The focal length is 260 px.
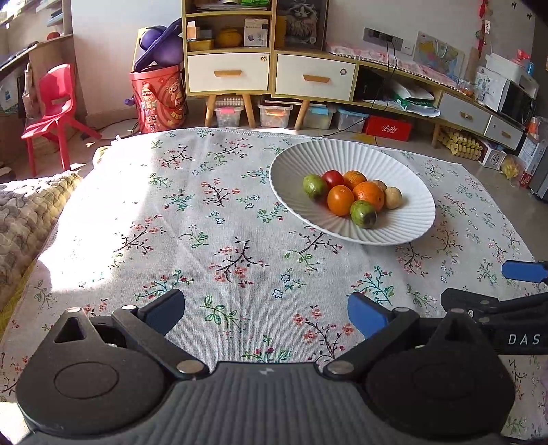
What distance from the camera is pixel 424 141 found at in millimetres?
1278

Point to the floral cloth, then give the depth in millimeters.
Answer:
[206, 240], 260 millimeters

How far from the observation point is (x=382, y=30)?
948mm

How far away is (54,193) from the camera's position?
28.7 centimetres

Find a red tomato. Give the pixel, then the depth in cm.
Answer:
(332, 178), 29.0 cm

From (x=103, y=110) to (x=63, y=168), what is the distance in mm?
500

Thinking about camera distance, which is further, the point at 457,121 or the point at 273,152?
the point at 457,121

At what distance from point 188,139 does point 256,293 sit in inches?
11.48

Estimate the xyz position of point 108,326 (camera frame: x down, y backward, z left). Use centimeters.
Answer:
(3.5, -8.0, 6.1)

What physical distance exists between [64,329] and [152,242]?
194 mm

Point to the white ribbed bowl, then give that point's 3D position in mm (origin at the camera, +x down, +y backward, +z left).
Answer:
[388, 171], at (-90, -328, -174)

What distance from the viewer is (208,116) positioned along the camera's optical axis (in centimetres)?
112.6

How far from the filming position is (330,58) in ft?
2.944

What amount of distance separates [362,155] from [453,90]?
4.129 feet

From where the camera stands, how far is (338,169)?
34.1cm

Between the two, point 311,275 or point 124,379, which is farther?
point 311,275

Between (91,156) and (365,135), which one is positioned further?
(365,135)

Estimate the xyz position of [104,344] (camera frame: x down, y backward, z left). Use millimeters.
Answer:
(34, -61, 50)

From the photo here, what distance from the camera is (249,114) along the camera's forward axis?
1130 mm

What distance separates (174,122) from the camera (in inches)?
43.70
